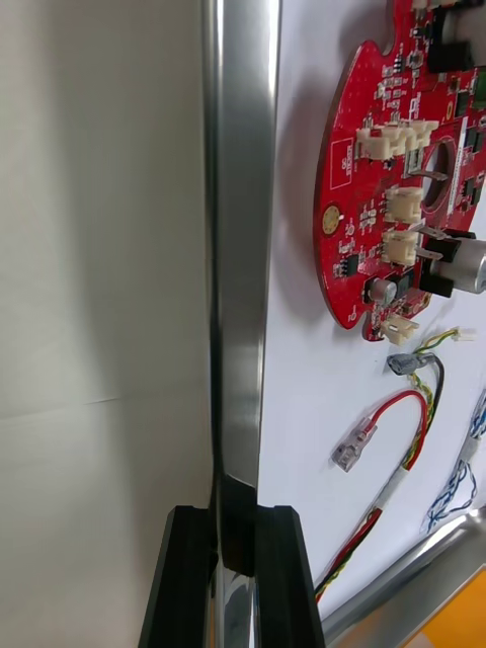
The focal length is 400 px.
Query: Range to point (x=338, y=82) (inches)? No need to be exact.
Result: roughly 5 inches
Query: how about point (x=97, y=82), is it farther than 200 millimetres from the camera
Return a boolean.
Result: false
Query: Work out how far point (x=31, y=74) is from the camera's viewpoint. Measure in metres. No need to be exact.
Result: roughly 0.08 metres
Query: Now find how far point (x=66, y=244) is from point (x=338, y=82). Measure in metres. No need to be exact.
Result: roughly 0.09 metres
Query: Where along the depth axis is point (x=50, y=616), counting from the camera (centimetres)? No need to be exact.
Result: roughly 15 centimetres
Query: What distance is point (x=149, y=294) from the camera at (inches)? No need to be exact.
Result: roughly 5 inches
